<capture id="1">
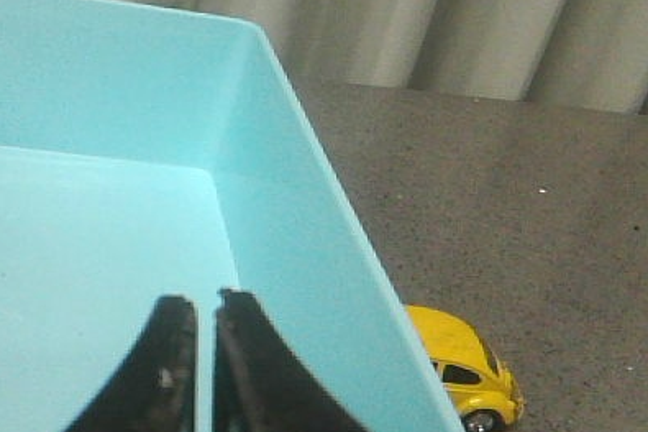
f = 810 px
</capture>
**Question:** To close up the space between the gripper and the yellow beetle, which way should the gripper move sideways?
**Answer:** right

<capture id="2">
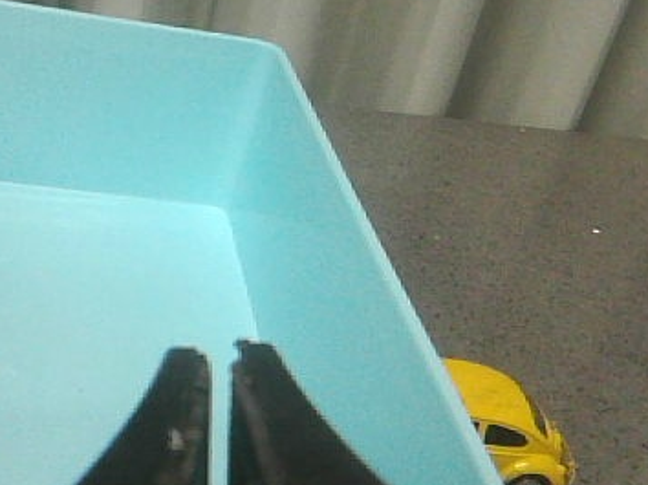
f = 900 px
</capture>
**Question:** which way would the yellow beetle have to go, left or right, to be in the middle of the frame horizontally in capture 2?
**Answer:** left

